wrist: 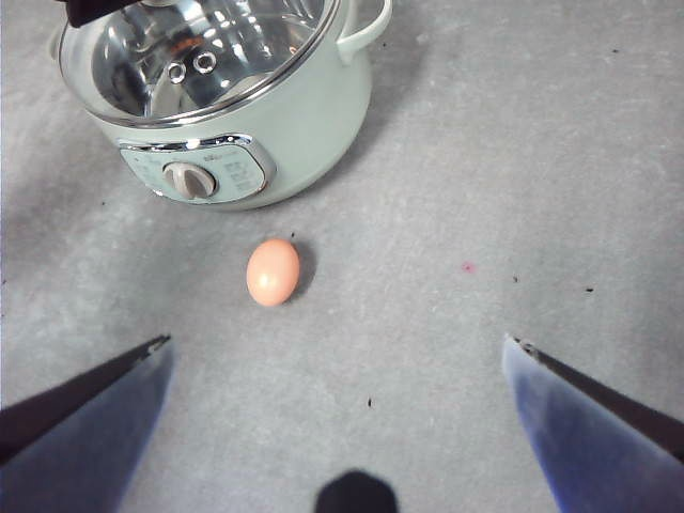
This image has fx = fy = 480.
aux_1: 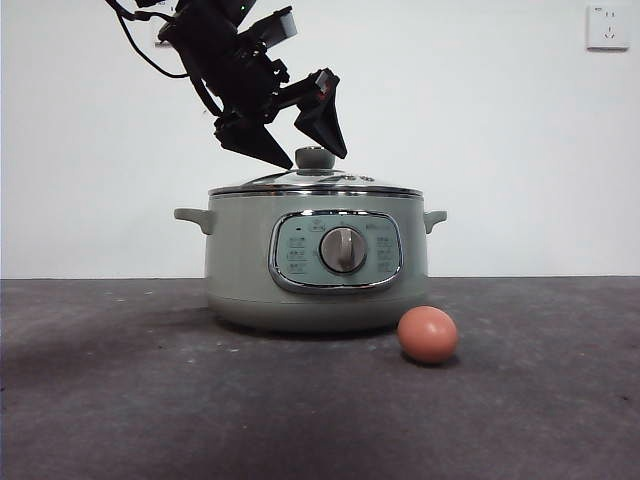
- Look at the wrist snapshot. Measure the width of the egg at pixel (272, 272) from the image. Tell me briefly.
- The width of the egg at pixel (272, 272) is 4.4cm.
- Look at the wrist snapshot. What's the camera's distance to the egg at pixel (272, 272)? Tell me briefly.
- The depth of the egg at pixel (272, 272) is 38.5cm.
